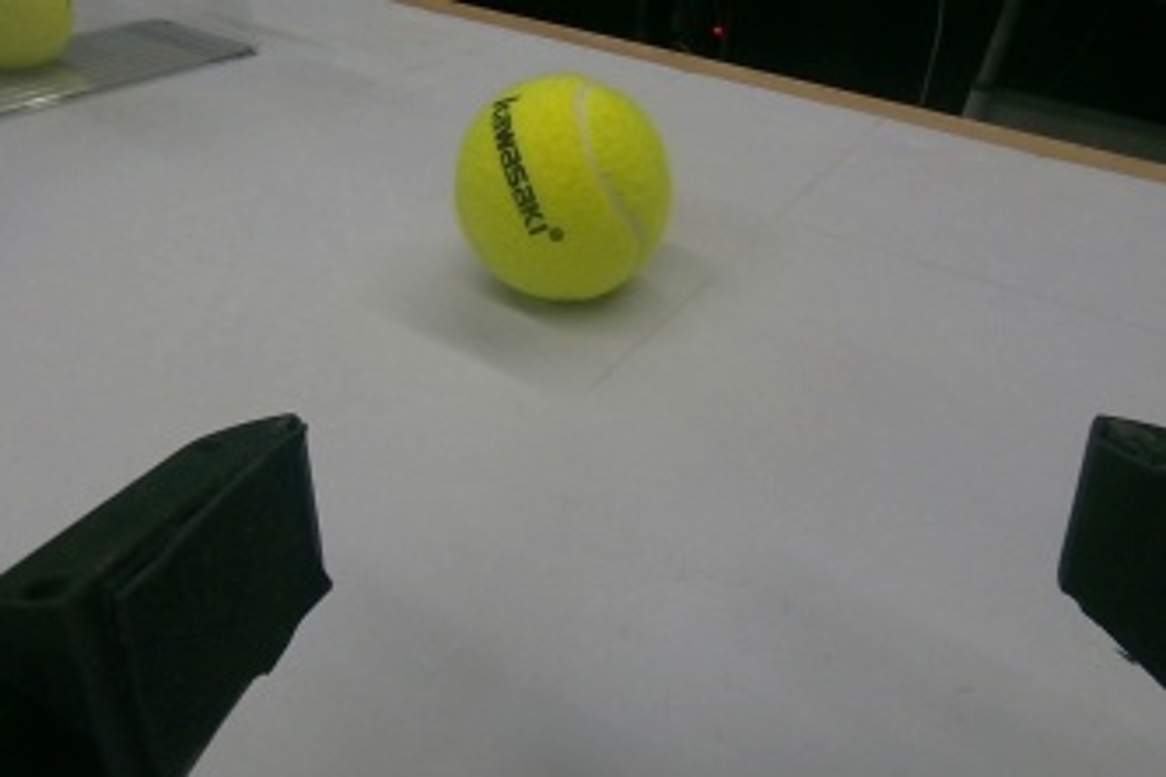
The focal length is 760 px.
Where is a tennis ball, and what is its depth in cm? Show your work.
Position in the image: (561, 159)
Edge pixels: (563, 75), (563, 299)
Apparent size = 299 - 75 = 224 px
Real size ~ 6.1 cm
Depth = focal length * real size / apparent size = 760 * 6.1 / 224 = 20.7 cm
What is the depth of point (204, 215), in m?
0.278
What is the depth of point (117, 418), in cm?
19.3
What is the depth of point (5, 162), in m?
0.300
